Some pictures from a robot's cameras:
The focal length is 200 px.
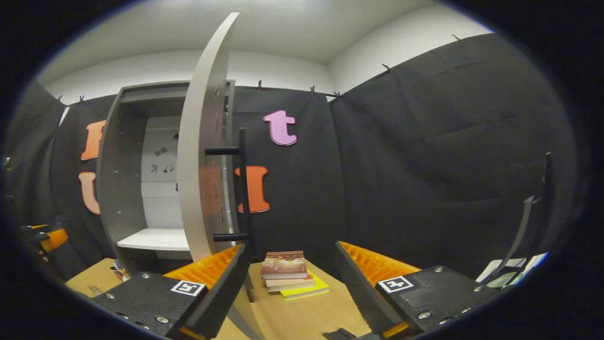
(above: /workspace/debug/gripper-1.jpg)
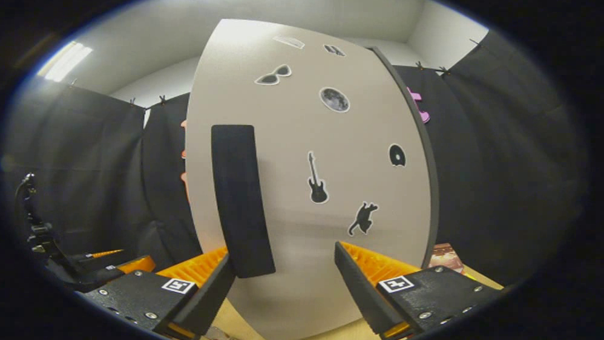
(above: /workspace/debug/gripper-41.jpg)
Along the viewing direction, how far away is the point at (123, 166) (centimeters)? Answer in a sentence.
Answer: The range from the camera to the point at (123, 166) is 65 cm.
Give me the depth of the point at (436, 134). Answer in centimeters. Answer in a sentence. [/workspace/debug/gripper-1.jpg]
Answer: As far as I can tell, the point at (436, 134) is 74 cm from the camera.
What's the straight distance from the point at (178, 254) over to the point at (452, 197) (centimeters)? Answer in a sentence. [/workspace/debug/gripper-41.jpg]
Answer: The vector from the point at (178, 254) to the point at (452, 197) has a length of 145 cm.
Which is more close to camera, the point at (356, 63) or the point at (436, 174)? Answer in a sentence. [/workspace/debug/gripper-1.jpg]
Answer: The nearer to the camera, of the point at (356, 63) and the point at (436, 174), is the point at (436, 174).
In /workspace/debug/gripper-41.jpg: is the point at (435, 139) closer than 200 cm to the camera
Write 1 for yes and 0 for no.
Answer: 1
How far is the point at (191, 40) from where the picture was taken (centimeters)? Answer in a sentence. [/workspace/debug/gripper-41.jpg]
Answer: The estimated depth of the point at (191, 40) from the camera is 133 cm.
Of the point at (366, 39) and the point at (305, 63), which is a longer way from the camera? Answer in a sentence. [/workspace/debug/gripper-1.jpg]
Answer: Ranking the point at (366, 39) and the point at (305, 63) by depth, the farther comes out as the point at (305, 63).
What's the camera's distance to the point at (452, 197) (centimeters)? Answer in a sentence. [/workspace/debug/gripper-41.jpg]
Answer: The range from the camera to the point at (452, 197) is 72 cm.
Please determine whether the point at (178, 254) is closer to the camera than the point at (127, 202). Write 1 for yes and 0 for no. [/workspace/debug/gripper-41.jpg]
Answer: 0
